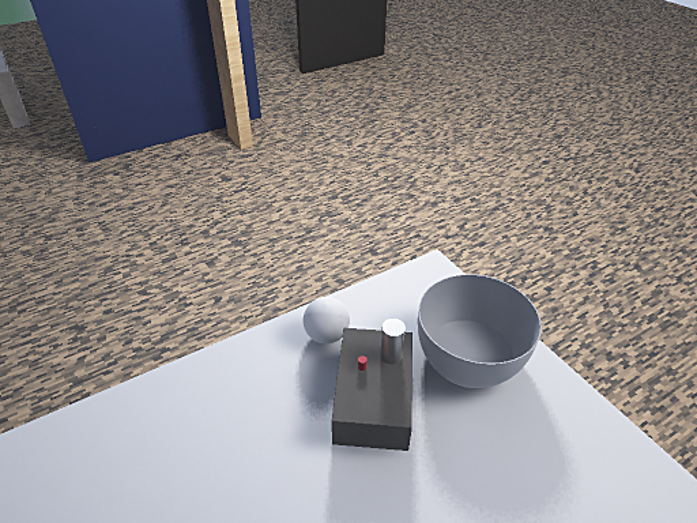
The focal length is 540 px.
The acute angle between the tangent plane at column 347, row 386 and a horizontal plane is 0 degrees.
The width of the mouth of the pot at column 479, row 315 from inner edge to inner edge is 13.3 cm.
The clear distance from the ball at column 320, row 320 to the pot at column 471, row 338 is 8.2 cm.
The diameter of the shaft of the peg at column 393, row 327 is 2.4 cm.
